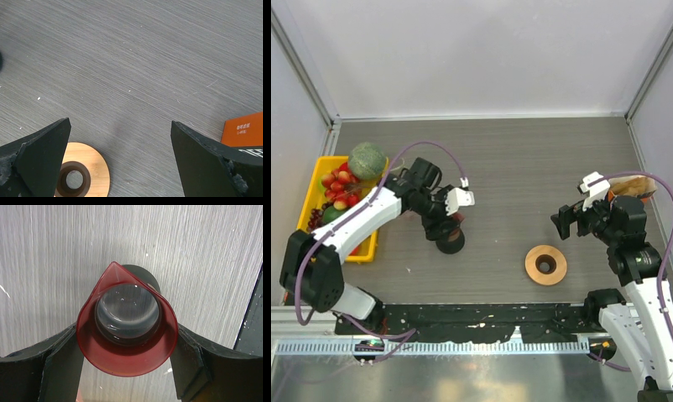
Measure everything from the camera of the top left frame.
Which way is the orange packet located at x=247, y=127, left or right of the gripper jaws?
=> right
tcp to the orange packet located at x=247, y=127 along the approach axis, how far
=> 2.4 inches
